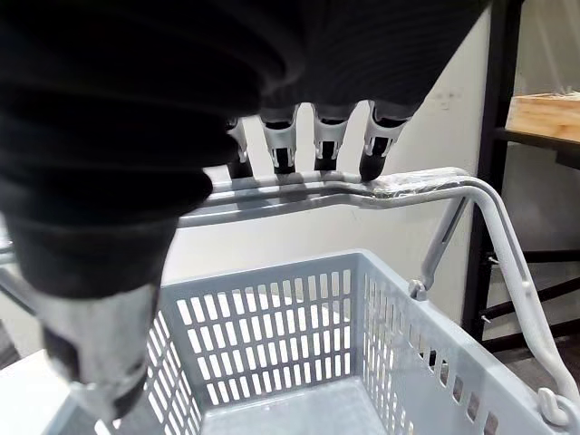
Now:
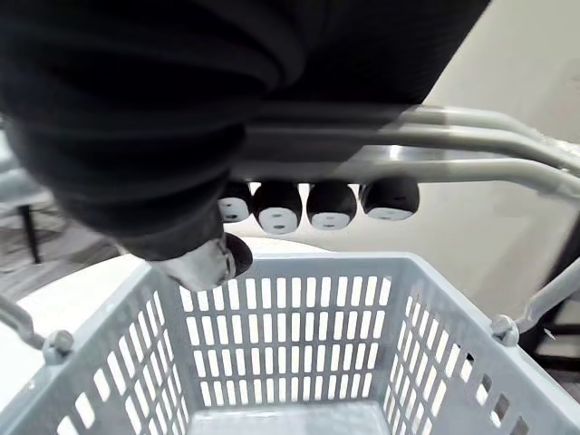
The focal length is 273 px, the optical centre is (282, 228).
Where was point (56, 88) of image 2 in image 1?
on the gripper
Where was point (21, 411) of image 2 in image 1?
out of view
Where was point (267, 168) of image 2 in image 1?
moved
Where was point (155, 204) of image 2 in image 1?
on the gripper
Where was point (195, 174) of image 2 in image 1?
on the gripper
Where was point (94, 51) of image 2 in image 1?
on the gripper
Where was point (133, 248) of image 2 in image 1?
on the gripper
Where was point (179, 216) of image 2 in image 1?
on the gripper
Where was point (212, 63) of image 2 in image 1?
on the gripper
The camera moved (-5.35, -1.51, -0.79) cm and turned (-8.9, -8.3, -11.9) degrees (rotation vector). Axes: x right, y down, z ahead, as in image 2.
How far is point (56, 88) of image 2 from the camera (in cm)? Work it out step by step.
In image 1: it moves with the camera, so can't triangulate
Depth ~ 4.2 cm
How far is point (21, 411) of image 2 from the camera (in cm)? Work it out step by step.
In image 1: out of view, so can't triangulate
Depth ~ 10.4 cm
